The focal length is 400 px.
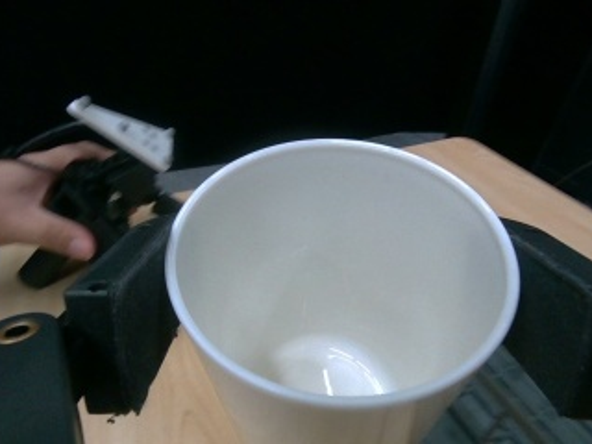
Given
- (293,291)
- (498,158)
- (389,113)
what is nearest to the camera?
(293,291)

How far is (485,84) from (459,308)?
147.2 cm

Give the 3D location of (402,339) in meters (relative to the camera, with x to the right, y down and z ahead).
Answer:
(0.035, 0.038, 0.132)

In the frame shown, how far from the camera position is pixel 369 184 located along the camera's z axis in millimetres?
115

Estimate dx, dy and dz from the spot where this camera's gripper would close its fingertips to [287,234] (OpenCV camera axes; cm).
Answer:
(-1.0, -0.3, 1.5)

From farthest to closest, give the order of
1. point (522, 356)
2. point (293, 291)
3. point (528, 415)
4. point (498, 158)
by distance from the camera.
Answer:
point (498, 158) → point (528, 415) → point (293, 291) → point (522, 356)

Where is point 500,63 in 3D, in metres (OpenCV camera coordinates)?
(0.674, -0.523, 1.329)

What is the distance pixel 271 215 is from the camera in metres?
0.12

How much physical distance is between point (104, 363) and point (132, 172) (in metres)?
0.24

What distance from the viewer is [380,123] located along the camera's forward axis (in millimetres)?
1313

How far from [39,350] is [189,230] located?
0.04 metres

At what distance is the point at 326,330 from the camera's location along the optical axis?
155 mm

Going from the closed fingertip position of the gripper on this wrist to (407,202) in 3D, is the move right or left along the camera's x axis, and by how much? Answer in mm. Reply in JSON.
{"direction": "right", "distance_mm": 23}

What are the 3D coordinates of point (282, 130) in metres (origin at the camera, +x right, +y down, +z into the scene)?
(-0.040, -0.263, 1.153)

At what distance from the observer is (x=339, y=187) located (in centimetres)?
12.0

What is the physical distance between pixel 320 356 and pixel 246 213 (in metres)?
0.07

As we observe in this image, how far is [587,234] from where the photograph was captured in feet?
1.42

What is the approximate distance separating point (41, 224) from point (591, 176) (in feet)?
5.05

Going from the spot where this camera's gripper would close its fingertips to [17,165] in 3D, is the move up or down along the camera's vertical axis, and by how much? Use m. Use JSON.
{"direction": "up", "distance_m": 0.045}

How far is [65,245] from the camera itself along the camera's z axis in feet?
0.88

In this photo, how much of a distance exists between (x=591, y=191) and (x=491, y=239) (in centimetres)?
155.3

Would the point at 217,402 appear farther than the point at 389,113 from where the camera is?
No

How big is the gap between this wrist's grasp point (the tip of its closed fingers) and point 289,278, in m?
0.03

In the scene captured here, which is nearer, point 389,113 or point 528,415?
point 528,415

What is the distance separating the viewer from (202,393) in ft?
0.87

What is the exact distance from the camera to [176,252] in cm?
8.2

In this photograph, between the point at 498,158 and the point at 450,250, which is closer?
the point at 450,250
